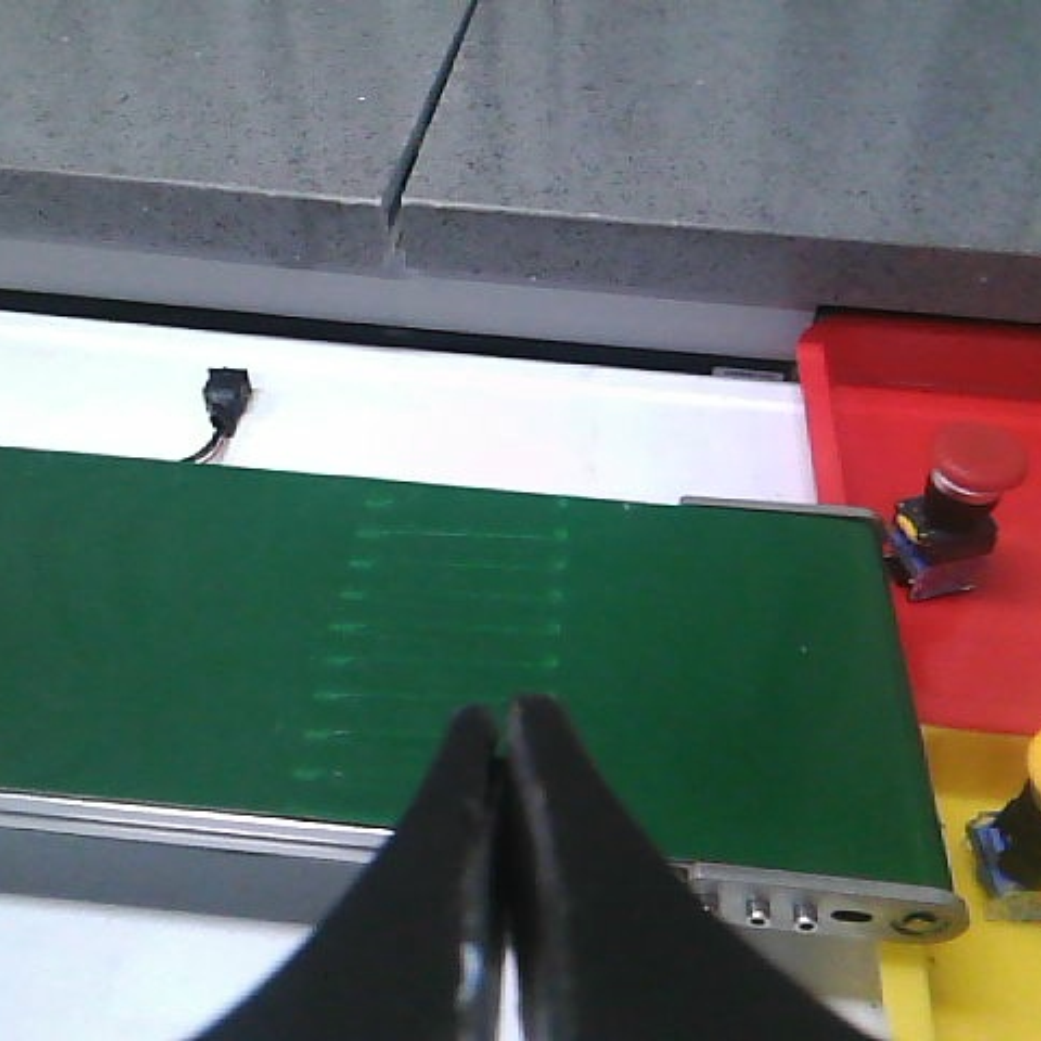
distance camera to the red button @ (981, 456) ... 43 cm.
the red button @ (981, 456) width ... 4 cm.
